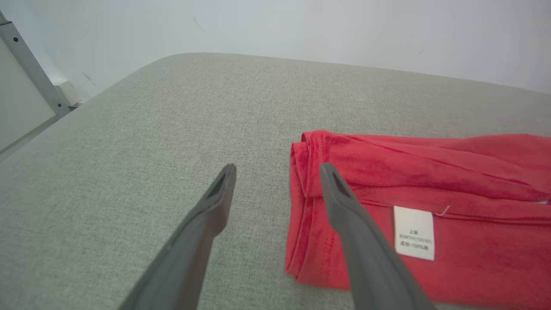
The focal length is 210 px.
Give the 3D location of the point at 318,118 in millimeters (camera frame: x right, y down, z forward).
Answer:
(47, -52, 234)

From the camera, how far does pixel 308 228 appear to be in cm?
13.9

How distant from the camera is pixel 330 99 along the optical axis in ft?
0.866

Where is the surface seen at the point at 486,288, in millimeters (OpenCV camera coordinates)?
(132, 78, 122)

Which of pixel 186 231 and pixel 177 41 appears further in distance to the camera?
pixel 177 41

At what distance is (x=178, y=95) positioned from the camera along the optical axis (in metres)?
0.270

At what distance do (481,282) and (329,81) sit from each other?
27.7 cm

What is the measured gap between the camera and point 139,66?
2.116 feet

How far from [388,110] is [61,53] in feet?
3.239

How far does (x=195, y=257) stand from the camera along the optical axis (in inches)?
2.61

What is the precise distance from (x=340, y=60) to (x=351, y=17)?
0.334 ft

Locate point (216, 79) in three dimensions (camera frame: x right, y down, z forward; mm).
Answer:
(-87, -124, 303)

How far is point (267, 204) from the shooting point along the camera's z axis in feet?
0.533

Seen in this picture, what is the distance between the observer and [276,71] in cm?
33.4

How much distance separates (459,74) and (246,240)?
2.344 feet

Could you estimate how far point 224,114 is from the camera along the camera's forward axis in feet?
0.775

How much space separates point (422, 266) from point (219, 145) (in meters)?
0.185

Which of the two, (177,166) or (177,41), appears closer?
(177,166)

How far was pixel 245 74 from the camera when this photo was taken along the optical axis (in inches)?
12.66

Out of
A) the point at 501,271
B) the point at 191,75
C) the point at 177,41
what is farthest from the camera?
the point at 177,41

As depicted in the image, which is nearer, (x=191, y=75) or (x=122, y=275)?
(x=122, y=275)

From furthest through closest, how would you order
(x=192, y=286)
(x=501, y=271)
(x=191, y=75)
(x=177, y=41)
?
(x=177, y=41)
(x=191, y=75)
(x=501, y=271)
(x=192, y=286)

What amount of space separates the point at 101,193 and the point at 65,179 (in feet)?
0.152
